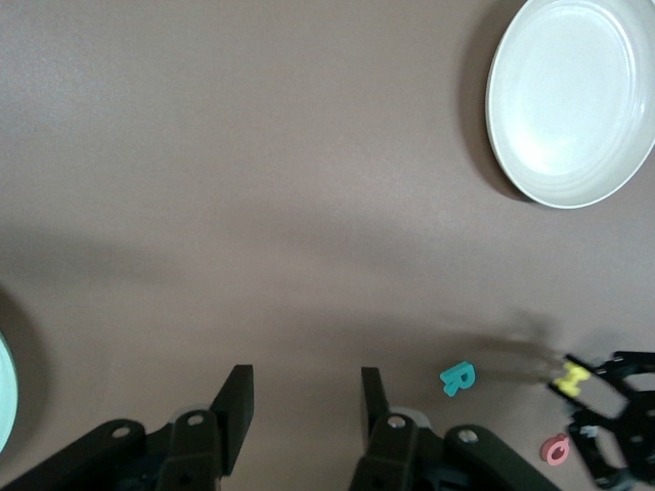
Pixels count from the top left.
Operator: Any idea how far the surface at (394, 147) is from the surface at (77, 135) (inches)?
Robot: 9 inches or so.
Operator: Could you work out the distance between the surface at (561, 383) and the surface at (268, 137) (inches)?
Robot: Approximately 15 inches.
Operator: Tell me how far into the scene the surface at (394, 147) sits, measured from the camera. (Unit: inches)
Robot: 13 inches.
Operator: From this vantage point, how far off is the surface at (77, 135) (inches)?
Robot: Roughly 11 inches from the viewpoint.
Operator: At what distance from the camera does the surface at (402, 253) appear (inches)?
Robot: That's 14 inches.
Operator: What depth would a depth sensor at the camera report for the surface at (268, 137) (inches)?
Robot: The camera is 12 inches from the surface at (268, 137).
